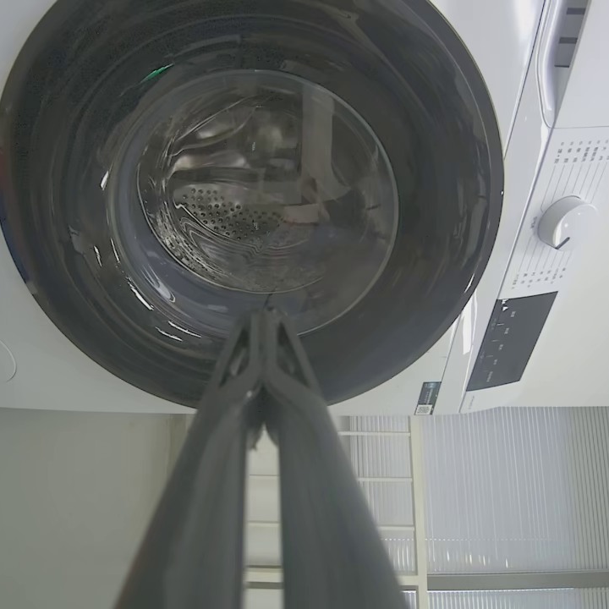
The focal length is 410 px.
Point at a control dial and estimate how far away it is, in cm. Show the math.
Position in the image: (563, 227)
Edge pixels: (551, 247), (579, 197)
Size in pixels = sqrt((579 - 551)^2 + (247 - 197)^2) = 57 px
Real size ≈ 5.8 cm
Depth = focal length * real size / size in pixels = 410 * 5.8 / 57 = 41.7 cm
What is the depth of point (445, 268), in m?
0.43
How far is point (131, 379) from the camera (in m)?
0.51
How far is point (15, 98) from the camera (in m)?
0.35
